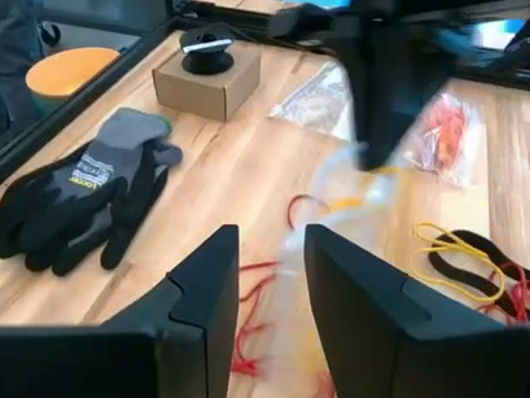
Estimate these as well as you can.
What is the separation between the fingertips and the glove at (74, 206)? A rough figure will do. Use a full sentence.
Right now, the glove at (74, 206) is 34 cm from the gripper tips.

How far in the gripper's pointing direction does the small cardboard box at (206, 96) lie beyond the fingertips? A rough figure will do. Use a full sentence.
The gripper's remaining advance to be level with the small cardboard box is 43 cm.

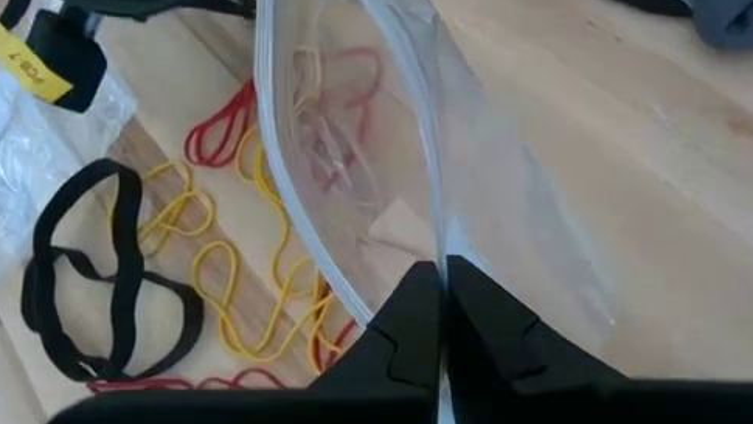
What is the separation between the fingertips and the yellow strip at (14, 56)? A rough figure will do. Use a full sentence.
Right now, the yellow strip at (14, 56) is 26 cm from the gripper tips.

